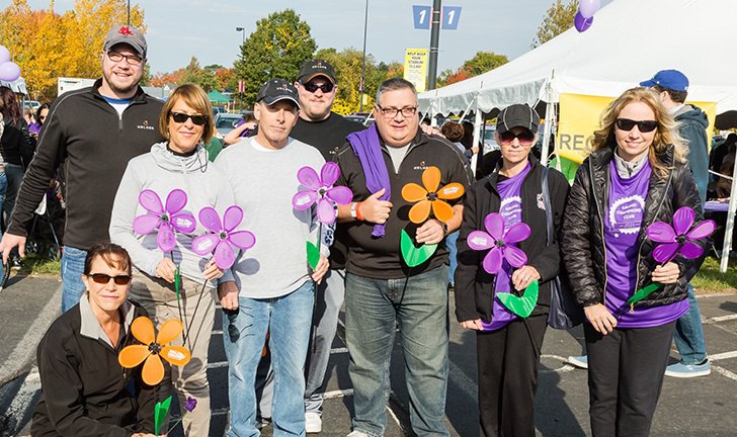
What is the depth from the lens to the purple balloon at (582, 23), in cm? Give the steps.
Edges: (586, 17), (579, 32)
True size across the view ≈ 23.4 cm
Size in pixels = sqrt((586 - 579)^2 + (32 - 17)^2) = 17 px
Focal length ≈ 610 px
Depth = focal length * true size / size in pixels = 610 * 23.4 / 17 = 839.6 cm
